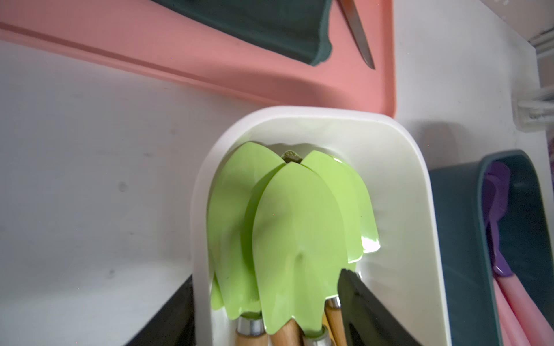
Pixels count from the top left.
Horizontally, the pink tray near 131,35 is offset from the gripper to the left.
Measured from the fingertips, the dark-green cloth near 285,26 is 0.182 m away.
Along the gripper's pointing direction, the pink tray near 131,35 lies ahead of the fingertips by 0.086 m.
Looking through the wrist camera, the vertical separation between the gripper's forward line and the pink tray near 131,35 is 0.104 m up.
